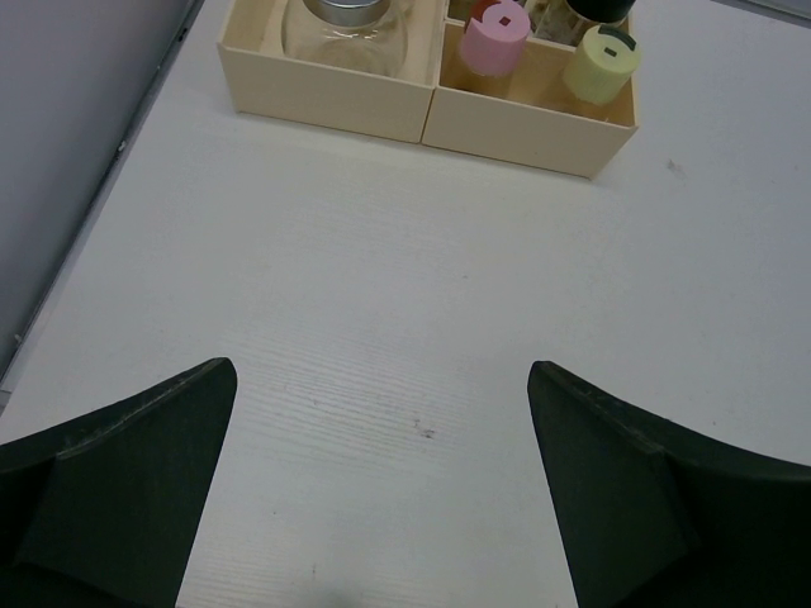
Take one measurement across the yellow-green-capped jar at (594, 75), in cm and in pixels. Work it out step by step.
Physical size ≈ 4.6 cm
Opposite edges: (569, 61), (621, 90)
Apparent size = √((621 - 569)² + (90 - 61)²) = 60 px
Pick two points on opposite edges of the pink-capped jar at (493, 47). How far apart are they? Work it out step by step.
Physical size ≈ 4.6 cm
Opposite edges: (463, 37), (520, 57)
Apparent size = √((520 - 463)² + (57 - 37)²) = 60 px
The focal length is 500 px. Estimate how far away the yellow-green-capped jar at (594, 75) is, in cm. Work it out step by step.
Distance = focal length · physical size / apparent size = 500 · 4.6 / 60 = 38.3 cm
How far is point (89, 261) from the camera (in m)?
0.369
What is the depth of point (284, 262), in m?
0.387
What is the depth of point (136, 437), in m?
0.096
